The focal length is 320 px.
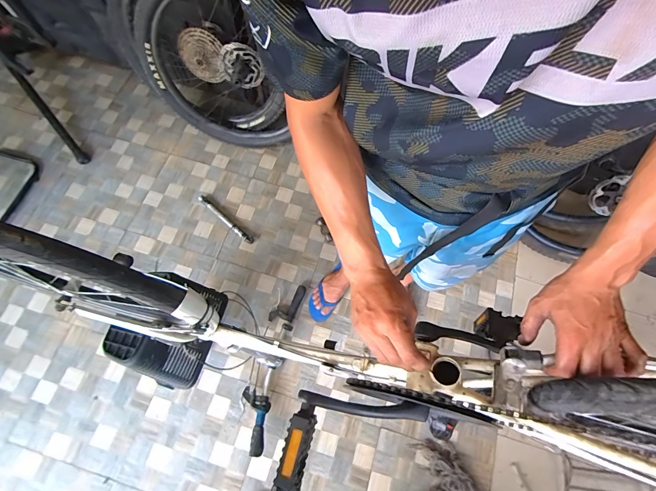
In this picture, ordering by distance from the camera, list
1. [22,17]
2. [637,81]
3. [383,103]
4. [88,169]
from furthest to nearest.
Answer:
[88,169], [22,17], [383,103], [637,81]

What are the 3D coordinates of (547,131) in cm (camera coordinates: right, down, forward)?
(16.3, -8.5, 24.1)

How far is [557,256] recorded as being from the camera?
1315mm

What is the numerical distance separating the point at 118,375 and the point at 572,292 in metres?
1.350

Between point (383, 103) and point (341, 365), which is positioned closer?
point (383, 103)

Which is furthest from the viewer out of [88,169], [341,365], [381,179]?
[88,169]

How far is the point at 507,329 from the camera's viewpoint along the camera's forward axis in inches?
23.17

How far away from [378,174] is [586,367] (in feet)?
1.188

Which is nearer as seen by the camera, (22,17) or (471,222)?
(471,222)

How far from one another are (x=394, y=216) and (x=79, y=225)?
135.9 centimetres

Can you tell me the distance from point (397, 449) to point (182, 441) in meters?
0.731

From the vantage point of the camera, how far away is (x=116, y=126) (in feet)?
5.022

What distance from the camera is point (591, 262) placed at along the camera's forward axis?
1.283 feet

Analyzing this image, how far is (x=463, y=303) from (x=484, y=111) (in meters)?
1.171

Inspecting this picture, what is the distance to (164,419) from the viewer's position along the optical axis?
112.9cm

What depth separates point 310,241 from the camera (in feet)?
4.438

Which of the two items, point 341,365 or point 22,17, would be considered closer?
point 341,365

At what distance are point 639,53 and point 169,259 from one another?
1391 millimetres

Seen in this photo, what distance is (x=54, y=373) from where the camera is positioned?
1.125 metres

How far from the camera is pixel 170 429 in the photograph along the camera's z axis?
1.110m

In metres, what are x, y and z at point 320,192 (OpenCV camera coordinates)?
(-0.011, -0.071, 0.439)

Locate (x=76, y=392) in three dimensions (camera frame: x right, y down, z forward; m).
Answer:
(-0.860, 0.504, 1.106)

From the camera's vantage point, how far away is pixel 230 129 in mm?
1406
